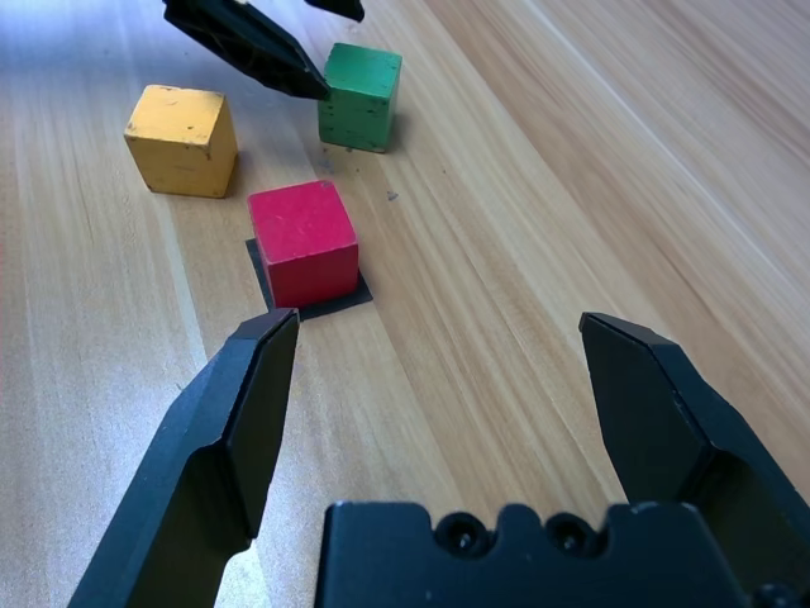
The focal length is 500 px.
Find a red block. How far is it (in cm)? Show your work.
Location: (301, 224)
Edge pixels: (293, 186), (322, 301)
Apparent size = sqrt((322 - 293)^2 + (301 - 186)^2) = 119 px
Actual size ≈ 5.4 cm
Depth = focal length * actual size / apparent size = 500 * 5.4 / 119 = 22.7 cm
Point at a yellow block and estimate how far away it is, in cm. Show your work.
Location: (181, 139)
Edge pixels: (125, 134), (235, 148)
Apparent size = sqrt((235 - 125)^2 + (148 - 134)^2) = 111 px
Actual size ≈ 5.5 cm
Depth = focal length * actual size / apparent size = 500 * 5.5 / 111 = 24.8 cm
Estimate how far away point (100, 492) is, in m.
0.190
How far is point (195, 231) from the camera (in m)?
0.257
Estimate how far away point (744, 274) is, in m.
0.277
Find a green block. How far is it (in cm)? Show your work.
Location: (356, 117)
Edge pixels: (350, 146), (367, 48)
Apparent size = sqrt((367 - 350)^2 + (146 - 48)^2) = 99 px
Actual size ≈ 5.4 cm
Depth = focal length * actual size / apparent size = 500 * 5.4 / 99 = 27.3 cm
